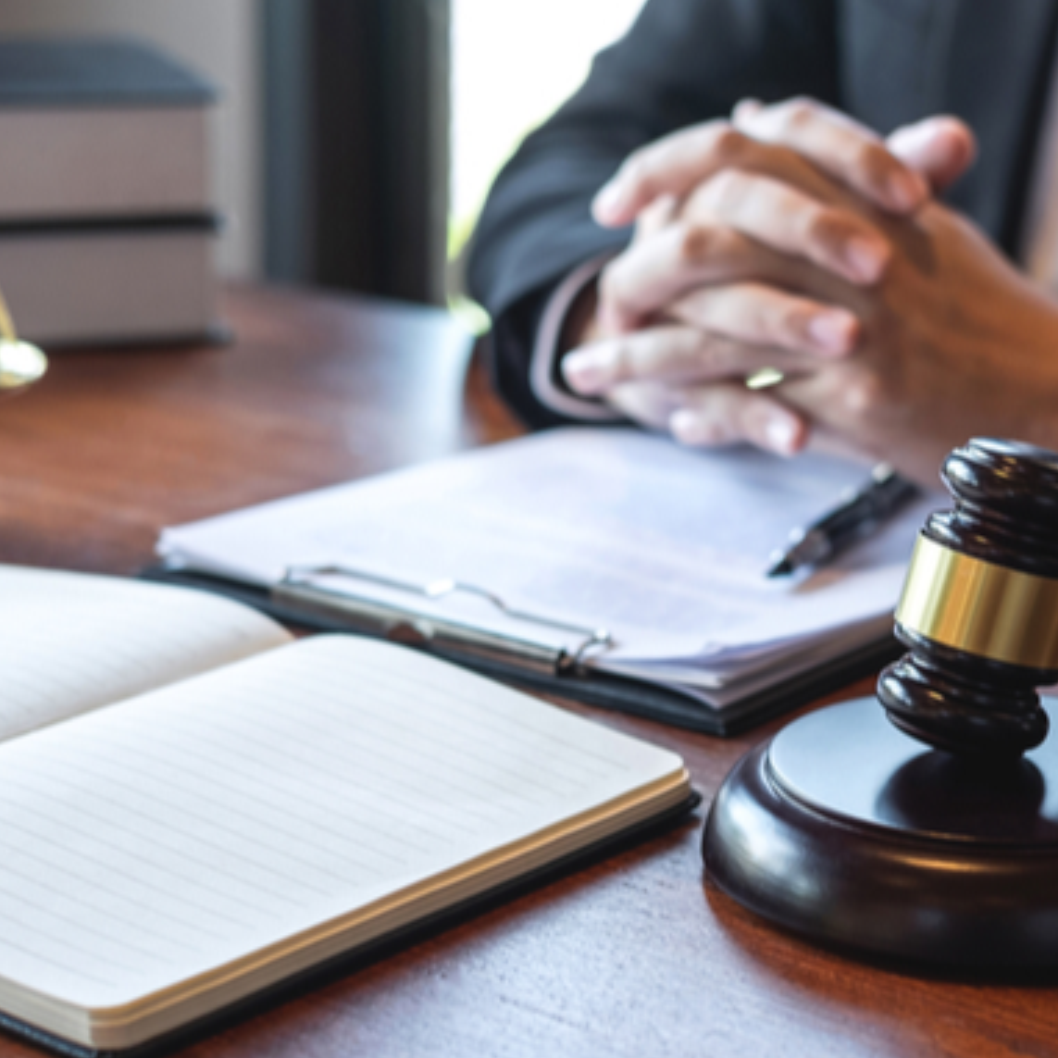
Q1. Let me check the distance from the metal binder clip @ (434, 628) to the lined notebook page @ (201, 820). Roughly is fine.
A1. 130 mm

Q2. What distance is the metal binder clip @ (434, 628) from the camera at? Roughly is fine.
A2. 674 mm

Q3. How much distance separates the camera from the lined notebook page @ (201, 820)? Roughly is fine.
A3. 551 mm

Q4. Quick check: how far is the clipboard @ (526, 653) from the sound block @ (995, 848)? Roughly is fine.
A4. 162 mm

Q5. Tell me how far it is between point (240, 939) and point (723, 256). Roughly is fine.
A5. 355 mm

